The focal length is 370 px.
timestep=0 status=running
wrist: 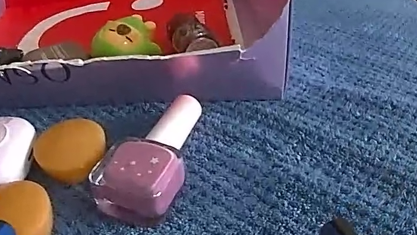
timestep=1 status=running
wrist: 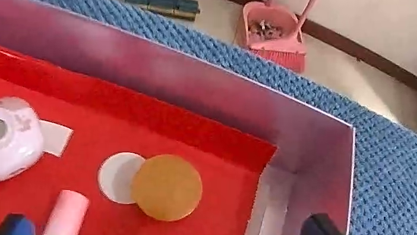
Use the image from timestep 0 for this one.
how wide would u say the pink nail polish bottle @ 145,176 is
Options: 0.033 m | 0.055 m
0.033 m

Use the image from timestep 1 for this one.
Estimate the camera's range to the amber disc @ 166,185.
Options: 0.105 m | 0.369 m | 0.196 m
0.196 m

